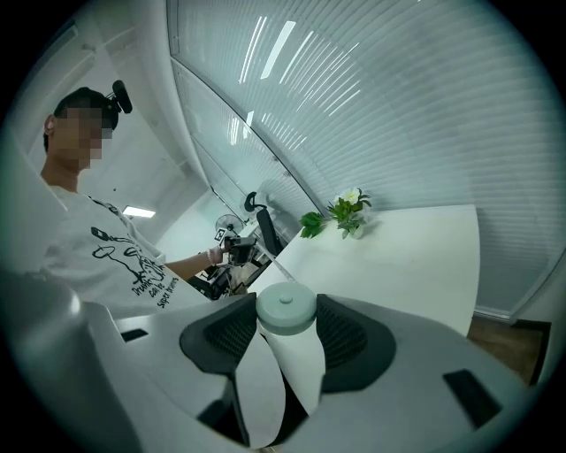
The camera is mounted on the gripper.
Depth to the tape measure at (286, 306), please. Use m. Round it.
0.10 m
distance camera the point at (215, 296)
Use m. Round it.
2.58 m
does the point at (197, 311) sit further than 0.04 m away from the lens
Yes
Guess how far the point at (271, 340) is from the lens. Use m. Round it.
0.36 m
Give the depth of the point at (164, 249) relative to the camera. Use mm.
3725 mm
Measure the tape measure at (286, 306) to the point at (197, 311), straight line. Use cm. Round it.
6 cm
